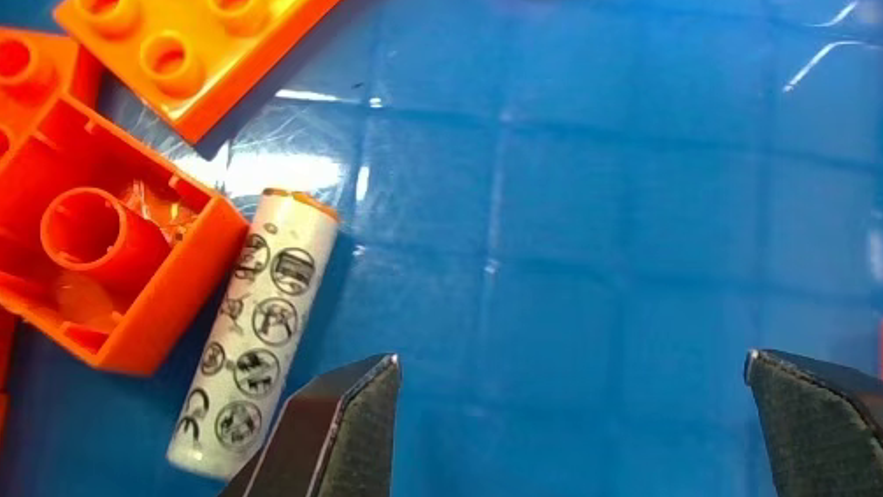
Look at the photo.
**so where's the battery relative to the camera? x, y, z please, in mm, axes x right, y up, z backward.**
(-37, -9, -112)

